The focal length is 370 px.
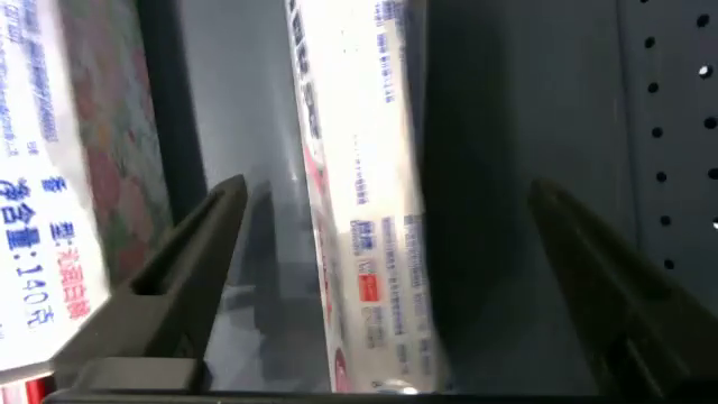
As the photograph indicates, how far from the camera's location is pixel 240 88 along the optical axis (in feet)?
0.496

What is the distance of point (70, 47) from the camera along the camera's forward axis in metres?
0.097

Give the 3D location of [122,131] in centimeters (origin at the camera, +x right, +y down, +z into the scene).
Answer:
(-7.5, -2.2, 11.5)

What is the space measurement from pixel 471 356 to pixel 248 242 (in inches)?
5.05

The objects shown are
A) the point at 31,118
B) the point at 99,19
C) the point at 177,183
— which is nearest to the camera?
the point at 31,118

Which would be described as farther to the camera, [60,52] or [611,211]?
[611,211]

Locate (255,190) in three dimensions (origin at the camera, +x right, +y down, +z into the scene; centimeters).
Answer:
(-4.3, -0.5, 15.2)

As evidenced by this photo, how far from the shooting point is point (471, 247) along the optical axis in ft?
0.627

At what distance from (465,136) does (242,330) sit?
0.142 meters

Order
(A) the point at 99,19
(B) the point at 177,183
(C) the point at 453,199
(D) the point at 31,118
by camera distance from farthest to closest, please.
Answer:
(C) the point at 453,199
(B) the point at 177,183
(A) the point at 99,19
(D) the point at 31,118

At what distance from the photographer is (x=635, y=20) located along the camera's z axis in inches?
7.90

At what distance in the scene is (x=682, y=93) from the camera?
0.615ft

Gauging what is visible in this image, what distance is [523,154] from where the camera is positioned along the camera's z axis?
20.0cm

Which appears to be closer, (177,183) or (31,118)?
(31,118)

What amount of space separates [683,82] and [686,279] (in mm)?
104

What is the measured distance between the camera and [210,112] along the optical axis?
0.148 meters

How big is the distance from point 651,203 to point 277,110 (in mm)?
210

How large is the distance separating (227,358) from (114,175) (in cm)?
8.6

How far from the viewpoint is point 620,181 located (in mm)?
211

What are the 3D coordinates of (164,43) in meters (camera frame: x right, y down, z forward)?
(-0.078, -0.063, 0.145)

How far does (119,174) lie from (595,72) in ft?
0.789

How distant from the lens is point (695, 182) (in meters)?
0.188

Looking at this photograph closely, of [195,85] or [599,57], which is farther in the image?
[599,57]
